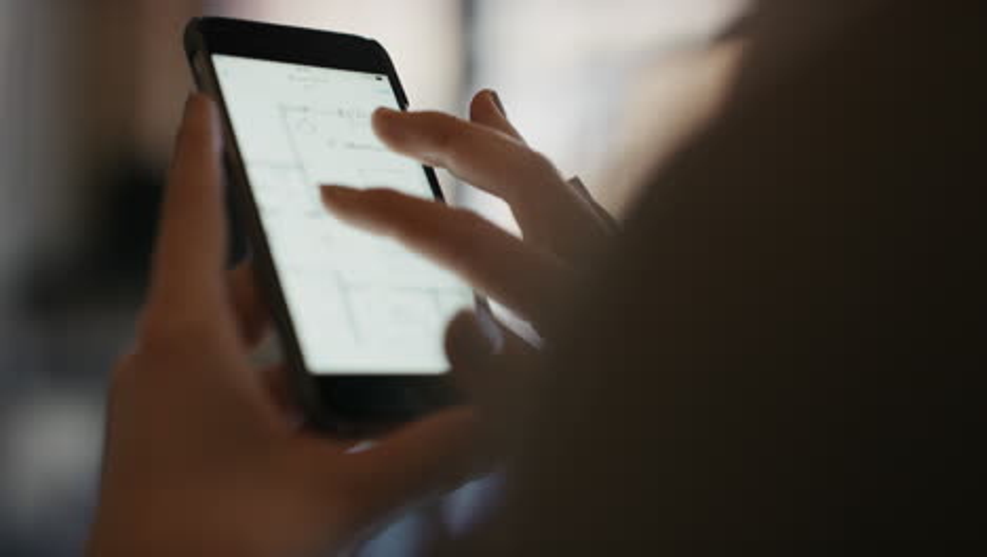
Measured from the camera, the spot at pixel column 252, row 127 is 61 cm away.
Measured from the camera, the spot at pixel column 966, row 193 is 36 cm away.
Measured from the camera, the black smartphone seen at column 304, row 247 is 58 cm away.
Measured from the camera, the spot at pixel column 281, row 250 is 58 cm away.
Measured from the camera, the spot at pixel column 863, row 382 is 36 cm away.
